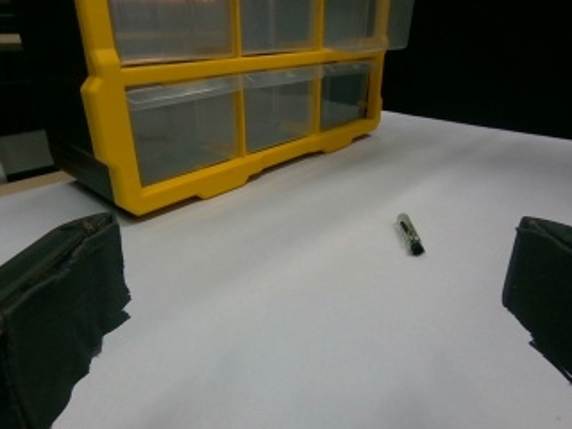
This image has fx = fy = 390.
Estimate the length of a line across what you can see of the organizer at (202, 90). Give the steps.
Physical size ≈ 41.0 cm
Opposite edges: (43, 107), (379, 107)
Size in the image = 379 - 43 = 336 px
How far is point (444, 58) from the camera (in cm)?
65.4
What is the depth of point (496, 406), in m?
0.17
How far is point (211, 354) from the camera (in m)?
0.19
